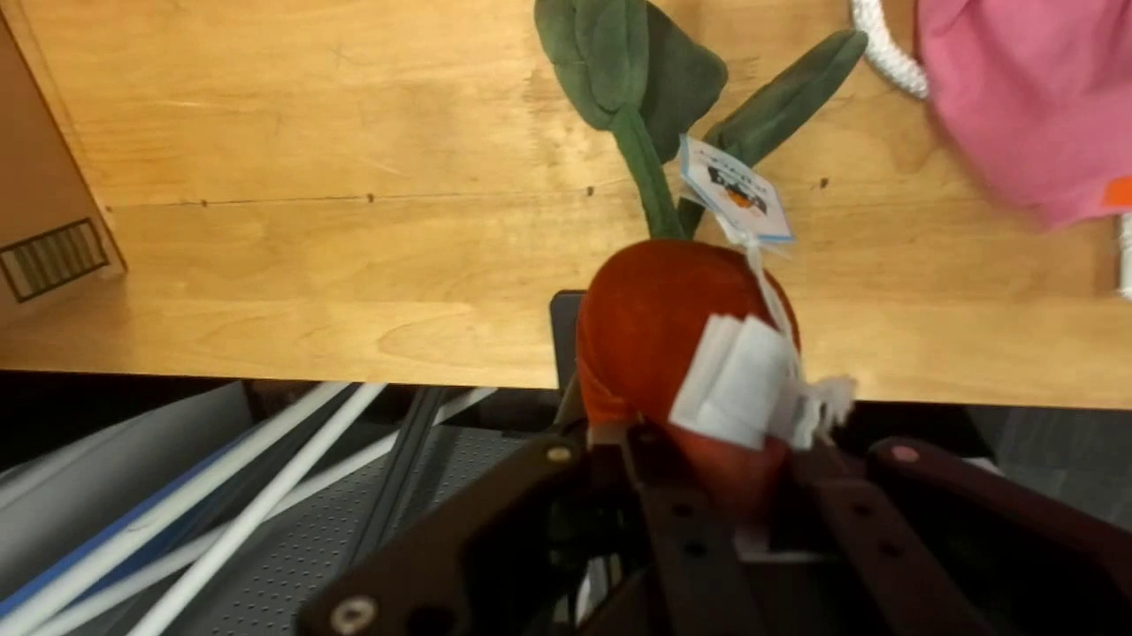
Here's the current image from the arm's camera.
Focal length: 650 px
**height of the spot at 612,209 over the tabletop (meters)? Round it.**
0.00

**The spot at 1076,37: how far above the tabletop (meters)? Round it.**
0.02

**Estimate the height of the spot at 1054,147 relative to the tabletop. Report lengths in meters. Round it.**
0.03

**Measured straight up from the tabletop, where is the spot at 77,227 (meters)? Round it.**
0.02

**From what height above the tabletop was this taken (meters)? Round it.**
0.40

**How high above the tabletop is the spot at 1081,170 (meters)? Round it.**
0.03

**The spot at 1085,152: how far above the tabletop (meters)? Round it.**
0.04

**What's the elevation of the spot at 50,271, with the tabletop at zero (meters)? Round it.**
0.06

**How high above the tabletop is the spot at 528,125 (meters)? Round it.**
0.00

